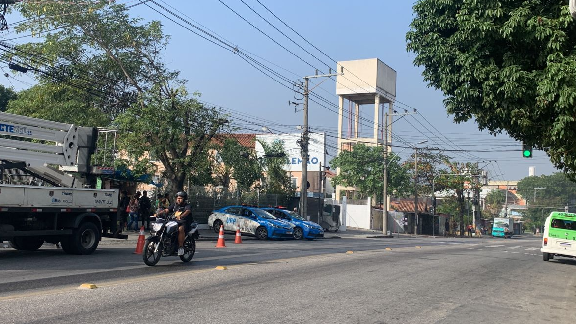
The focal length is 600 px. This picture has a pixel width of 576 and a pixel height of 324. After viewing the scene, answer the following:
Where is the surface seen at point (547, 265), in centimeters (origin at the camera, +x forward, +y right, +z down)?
(2154, 931, 372)

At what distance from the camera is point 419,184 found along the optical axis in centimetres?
7049

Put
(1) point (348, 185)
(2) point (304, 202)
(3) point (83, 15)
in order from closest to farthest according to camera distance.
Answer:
(3) point (83, 15) → (2) point (304, 202) → (1) point (348, 185)

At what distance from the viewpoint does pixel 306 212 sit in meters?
38.7

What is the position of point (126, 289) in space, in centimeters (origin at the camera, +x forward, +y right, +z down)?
(950, -254, 202)

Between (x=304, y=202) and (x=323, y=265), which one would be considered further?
(x=304, y=202)

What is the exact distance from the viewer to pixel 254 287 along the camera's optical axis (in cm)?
1047

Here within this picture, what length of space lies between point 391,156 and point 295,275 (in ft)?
140

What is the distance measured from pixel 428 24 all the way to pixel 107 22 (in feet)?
67.8

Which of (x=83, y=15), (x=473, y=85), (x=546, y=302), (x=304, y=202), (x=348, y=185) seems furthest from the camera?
(x=348, y=185)

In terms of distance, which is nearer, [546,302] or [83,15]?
[546,302]

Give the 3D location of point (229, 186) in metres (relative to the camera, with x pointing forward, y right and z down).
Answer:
(46.60, -4.53, 1.92)

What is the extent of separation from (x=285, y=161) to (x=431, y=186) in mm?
24337

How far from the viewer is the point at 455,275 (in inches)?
593

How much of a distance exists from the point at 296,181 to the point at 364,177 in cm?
782

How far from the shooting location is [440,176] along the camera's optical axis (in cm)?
6834

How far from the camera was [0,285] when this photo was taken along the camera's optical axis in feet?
31.4

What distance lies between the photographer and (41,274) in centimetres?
1128

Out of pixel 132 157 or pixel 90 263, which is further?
pixel 132 157

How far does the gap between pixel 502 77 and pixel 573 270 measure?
10.2 m

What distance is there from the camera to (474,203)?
3083 inches

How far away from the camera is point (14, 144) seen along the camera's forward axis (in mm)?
14343

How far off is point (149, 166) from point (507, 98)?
2002cm
